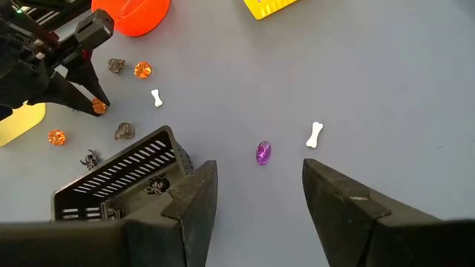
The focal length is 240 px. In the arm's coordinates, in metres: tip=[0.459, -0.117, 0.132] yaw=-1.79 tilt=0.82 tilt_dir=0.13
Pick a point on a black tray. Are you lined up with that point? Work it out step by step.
Black tray: at (122, 184)
Going straight down, the gripper lands at: (296, 206)
Error right in the image ~ -0.192 m
Error up in the image ~ 0.029 m
Image right, in the arm's axes = (cos(yaw), sin(yaw)) = (cos(-1.79), sin(-1.79)) = (-0.217, -0.976)
Image up, in the arm's axes = (-sin(yaw), cos(yaw)) = (0.976, -0.217)
Move = error right * image right + error up * image up = -0.192 * (-0.217, -0.976) + 0.029 * (0.976, -0.217) = (0.070, 0.181) m
Goal = tip + move = (0.459, -0.117) + (0.070, 0.181) = (0.529, 0.064) m
Distance to move = sqrt(0.070**2 + 0.181**2) = 0.194 m
Lined up (within 0.02 m)? 0.194 >= 0.02, so no
